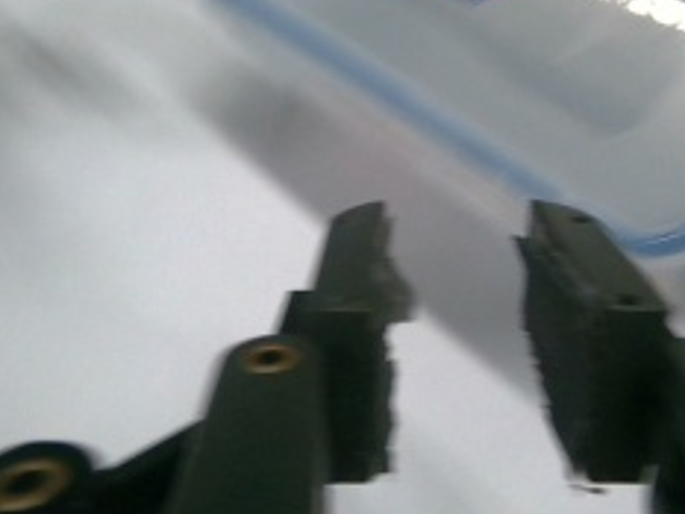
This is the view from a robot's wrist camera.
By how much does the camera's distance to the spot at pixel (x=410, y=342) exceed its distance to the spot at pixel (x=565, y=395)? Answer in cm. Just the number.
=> 11.2
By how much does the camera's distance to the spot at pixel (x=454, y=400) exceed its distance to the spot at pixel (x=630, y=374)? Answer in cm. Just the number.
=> 10.8
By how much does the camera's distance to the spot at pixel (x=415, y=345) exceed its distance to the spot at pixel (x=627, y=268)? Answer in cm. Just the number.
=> 11.3
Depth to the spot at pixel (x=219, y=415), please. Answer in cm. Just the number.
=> 6.3
